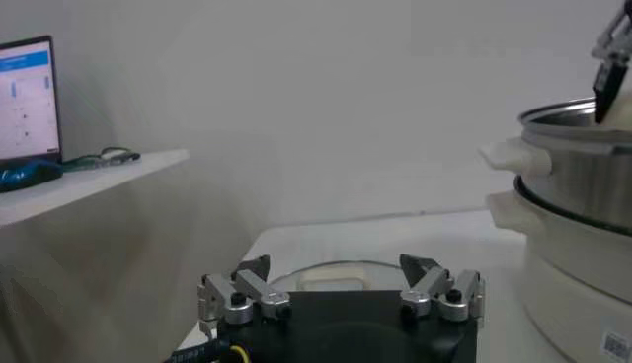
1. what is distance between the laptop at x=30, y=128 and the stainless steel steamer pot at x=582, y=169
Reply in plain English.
The actual distance between the laptop at x=30, y=128 and the stainless steel steamer pot at x=582, y=169 is close to 34.0 inches.
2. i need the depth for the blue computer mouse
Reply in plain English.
In camera coordinates, the blue computer mouse has a depth of 15.8 inches.
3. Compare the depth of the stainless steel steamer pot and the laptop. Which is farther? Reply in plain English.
Of the stainless steel steamer pot and the laptop, the camera is farther from the laptop.
